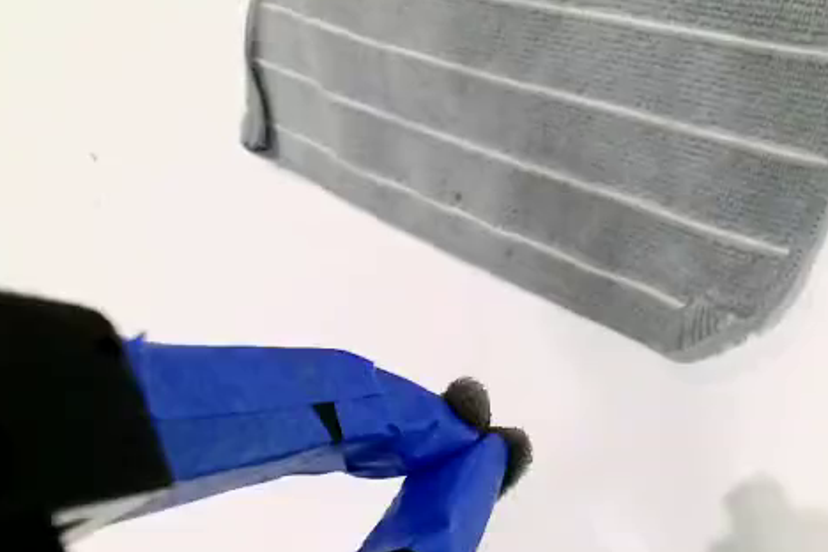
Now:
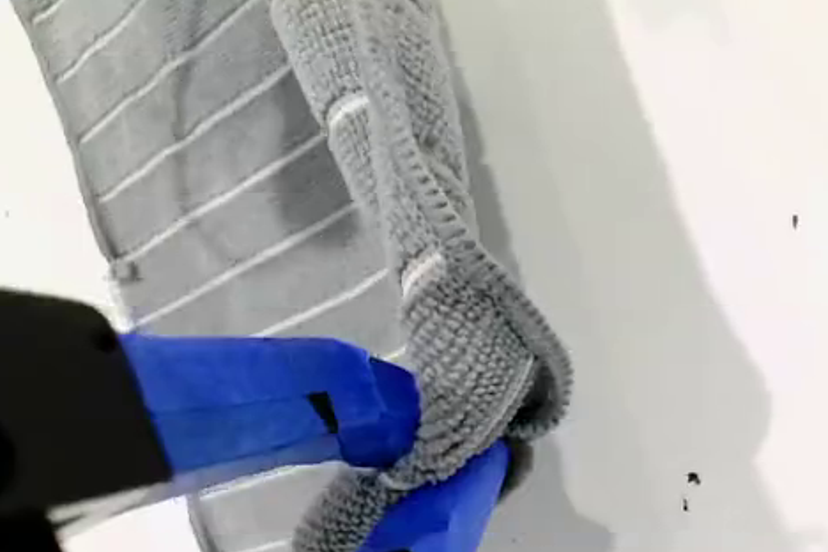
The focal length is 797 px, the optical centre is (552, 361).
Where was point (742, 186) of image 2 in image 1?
out of view
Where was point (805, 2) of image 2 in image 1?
out of view
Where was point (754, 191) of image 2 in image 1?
out of view
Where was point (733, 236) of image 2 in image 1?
out of view
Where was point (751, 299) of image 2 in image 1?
out of view
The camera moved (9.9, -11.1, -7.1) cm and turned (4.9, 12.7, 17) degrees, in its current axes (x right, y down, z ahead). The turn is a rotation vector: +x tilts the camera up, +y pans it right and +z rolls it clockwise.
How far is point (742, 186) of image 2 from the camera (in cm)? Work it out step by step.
Same point in image 1: out of view, so can't triangulate
Estimated depth ~ 19.3 cm
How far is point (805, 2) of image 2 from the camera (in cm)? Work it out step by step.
Same point in image 1: out of view, so can't triangulate
Estimated depth ~ 18.1 cm
